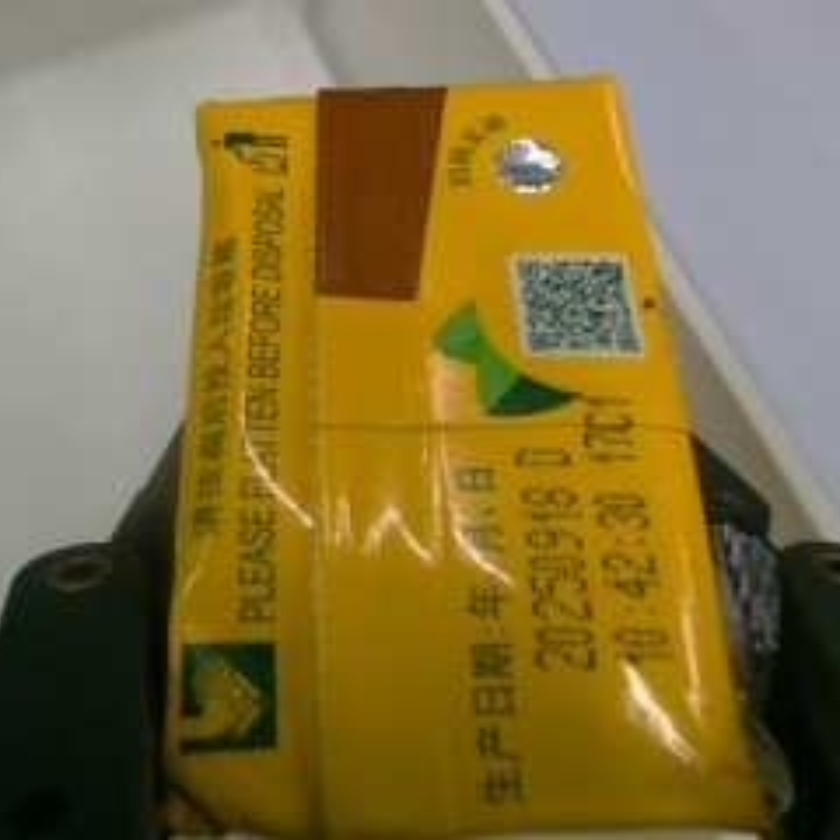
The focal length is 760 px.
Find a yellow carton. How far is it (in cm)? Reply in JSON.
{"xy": [453, 677], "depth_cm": 6.4}
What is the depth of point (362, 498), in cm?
7.0
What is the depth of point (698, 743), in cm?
6.1
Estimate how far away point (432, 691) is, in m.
0.06
